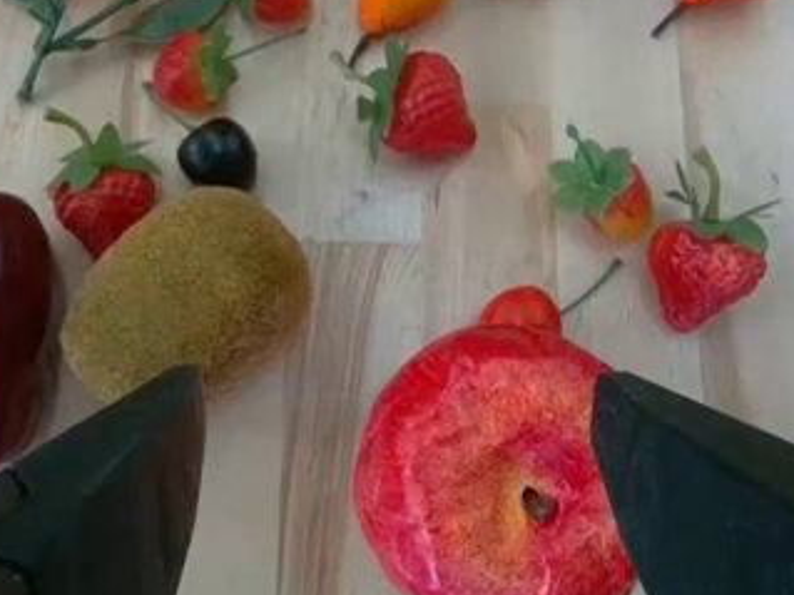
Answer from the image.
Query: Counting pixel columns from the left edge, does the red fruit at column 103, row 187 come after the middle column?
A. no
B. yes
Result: A
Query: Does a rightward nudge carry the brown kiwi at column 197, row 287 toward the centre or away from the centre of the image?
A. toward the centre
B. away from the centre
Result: A
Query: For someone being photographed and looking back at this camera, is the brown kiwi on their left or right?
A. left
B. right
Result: B
